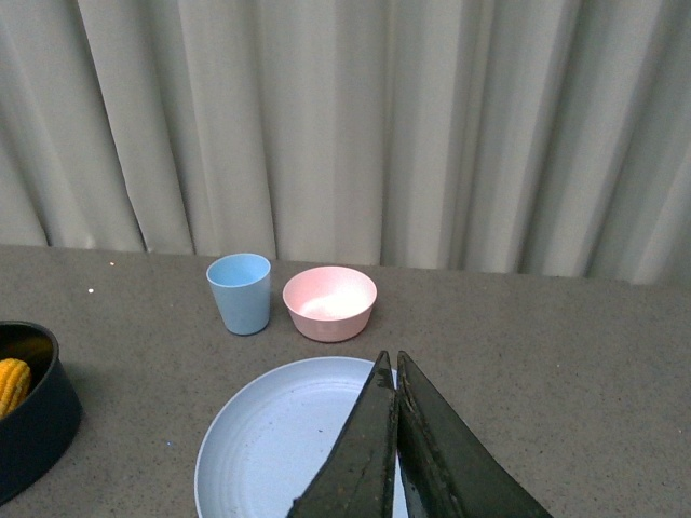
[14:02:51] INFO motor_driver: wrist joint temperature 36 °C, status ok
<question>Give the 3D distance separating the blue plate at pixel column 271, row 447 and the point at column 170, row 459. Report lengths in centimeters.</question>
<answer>9.6 centimetres</answer>
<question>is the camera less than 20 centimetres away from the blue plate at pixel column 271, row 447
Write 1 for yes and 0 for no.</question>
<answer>0</answer>
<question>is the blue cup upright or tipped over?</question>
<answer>upright</answer>
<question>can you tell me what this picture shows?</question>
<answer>a dark gripper reaches over a tabletop with a pale plate, a blue cup, a pink bowl and a dark pot holding some corn, with a grey curtain behind.</answer>
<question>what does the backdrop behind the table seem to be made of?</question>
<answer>fabric, like a curtain</answer>
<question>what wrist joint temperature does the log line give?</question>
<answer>the log gives a wrist joint temperature of 36 °c.</answer>
